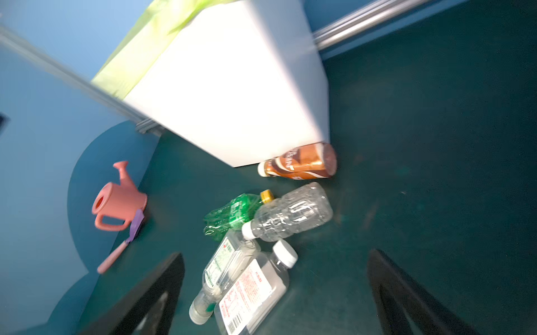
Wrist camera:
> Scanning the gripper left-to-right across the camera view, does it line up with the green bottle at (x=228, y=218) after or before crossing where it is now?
before
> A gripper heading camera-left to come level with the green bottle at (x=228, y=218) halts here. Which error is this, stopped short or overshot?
stopped short
